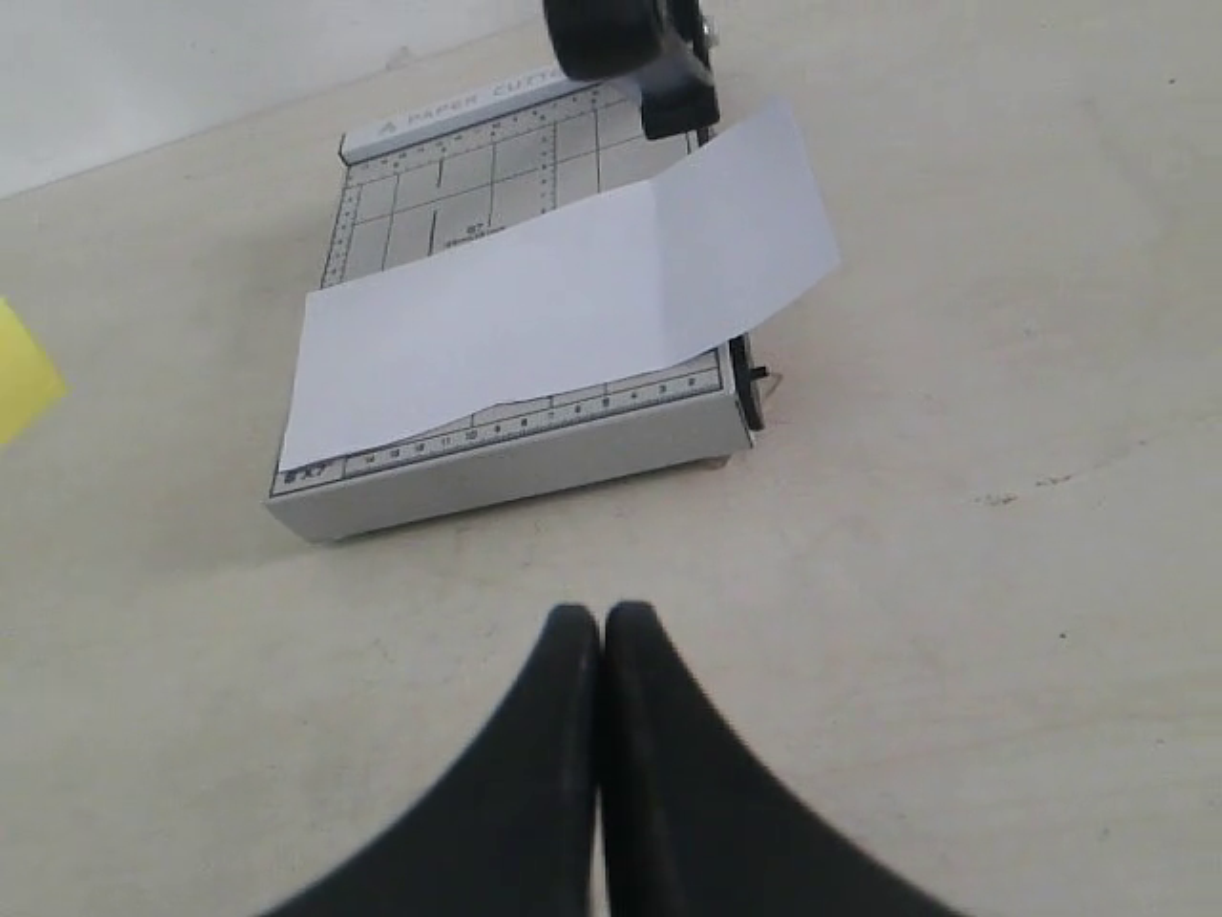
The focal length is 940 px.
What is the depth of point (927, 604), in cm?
28.0
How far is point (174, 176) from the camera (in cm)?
61.8
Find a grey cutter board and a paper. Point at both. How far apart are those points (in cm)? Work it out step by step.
Grey cutter board: pixel (447, 172), depth: about 44.1 cm
Paper: pixel (642, 276), depth: about 35.2 cm
Offset across the image: about 10.6 cm
Depth offset = 44.1 - 35.2 = 8.9 cm
Total distance = sqrt(offset across the image^2 + depth offset^2) = sqrt(10.6^2 + 8.9^2) = 13.8 cm
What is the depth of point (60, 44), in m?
0.60
